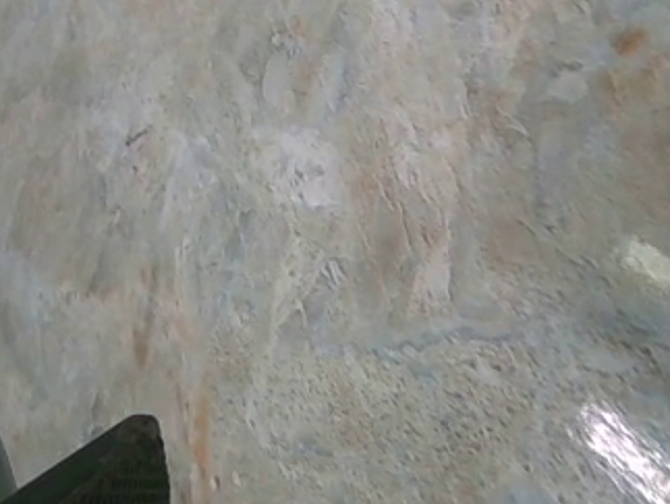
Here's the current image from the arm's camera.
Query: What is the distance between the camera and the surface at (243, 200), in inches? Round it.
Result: around 8 inches
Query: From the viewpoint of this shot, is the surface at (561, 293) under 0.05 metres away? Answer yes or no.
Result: no
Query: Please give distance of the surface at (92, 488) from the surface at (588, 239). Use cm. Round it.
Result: around 7 centimetres
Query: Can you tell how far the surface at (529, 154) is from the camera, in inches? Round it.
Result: around 5 inches
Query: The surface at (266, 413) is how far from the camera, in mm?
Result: around 191 millimetres
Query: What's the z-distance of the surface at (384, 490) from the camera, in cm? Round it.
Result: around 16 centimetres
